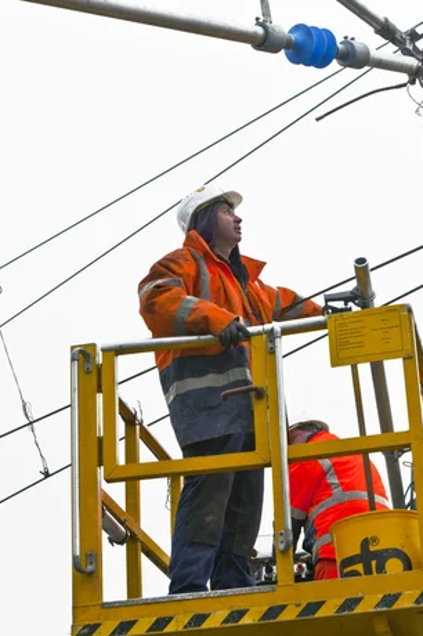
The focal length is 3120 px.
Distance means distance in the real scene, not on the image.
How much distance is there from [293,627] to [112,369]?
64.5 inches

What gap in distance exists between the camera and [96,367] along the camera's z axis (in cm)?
1421

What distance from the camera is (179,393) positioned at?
1480 cm

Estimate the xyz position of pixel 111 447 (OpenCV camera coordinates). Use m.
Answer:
(-0.45, 0.58, 13.88)

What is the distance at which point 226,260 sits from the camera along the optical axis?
16189 mm

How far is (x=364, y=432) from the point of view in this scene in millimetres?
14141

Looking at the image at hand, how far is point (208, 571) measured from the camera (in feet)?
47.0

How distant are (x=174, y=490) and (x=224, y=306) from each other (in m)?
2.53

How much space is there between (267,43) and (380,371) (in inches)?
70.9

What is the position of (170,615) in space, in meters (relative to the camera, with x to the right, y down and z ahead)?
(-0.18, 1.28, 13.43)

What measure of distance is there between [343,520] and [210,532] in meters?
0.89

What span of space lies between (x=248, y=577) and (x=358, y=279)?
158 centimetres

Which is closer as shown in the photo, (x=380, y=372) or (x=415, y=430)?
(x=415, y=430)

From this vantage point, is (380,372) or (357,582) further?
(380,372)

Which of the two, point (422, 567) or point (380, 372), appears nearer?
point (422, 567)

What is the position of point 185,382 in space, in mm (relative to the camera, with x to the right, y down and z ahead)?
(-121, 305, 14773)

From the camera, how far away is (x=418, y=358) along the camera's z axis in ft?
47.4

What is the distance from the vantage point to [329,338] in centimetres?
1382

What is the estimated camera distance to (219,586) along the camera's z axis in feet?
49.7

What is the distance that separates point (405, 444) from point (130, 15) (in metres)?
2.70

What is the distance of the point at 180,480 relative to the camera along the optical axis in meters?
18.1
